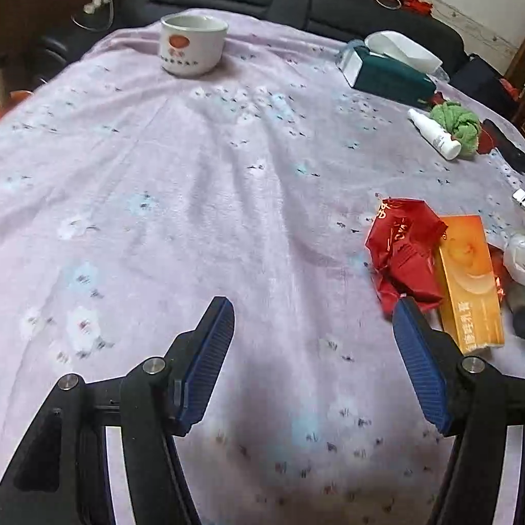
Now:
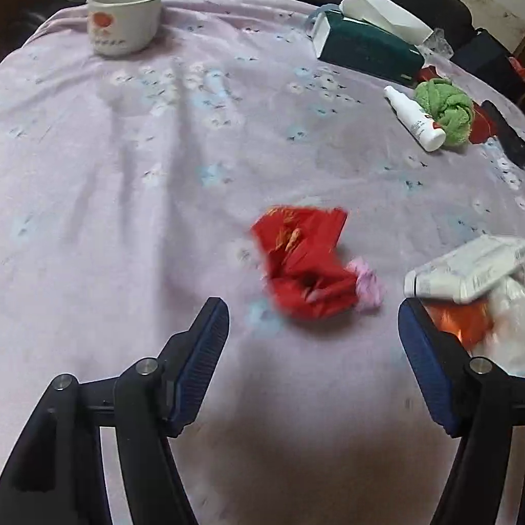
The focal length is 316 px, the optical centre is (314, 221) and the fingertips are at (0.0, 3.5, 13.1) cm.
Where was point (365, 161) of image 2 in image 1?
[405, 165]
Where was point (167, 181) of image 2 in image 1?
[275, 172]
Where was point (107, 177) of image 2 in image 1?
[218, 167]
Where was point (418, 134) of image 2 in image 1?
[439, 146]
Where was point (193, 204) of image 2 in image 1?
[298, 189]
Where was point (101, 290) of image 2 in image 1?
[237, 252]
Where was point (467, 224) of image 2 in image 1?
[486, 213]
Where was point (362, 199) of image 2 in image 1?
[410, 191]
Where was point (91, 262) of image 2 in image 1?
[221, 231]
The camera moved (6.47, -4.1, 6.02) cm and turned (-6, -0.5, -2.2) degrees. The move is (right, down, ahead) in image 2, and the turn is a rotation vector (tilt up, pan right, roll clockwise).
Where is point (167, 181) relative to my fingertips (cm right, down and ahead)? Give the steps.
Match in image 1: (275, 172)
Lens distortion: too large to triangulate
Estimated depth ≈ 18.6 cm
Right of the camera ≈ -9.5 cm
Down from the camera ≈ -2.6 cm
Offset = (right, down, depth) − fingertips = (-9.5, -2.6, 18.6) − (0.0, 3.5, 13.1) = (-9.5, -6.1, 5.5) cm
Would the fingertips close on that exact spot? no
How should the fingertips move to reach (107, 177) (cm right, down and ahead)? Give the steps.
Match in image 1: (218, 167)
Lens distortion: too large to triangulate
Estimated depth ≈ 17.5 cm
Right of the camera ≈ -13.8 cm
Down from the camera ≈ -2.9 cm
Offset = (right, down, depth) − fingertips = (-13.8, -2.9, 17.5) − (0.0, 3.5, 13.1) = (-13.8, -6.4, 4.4) cm
Would the fingertips close on that exact spot? no
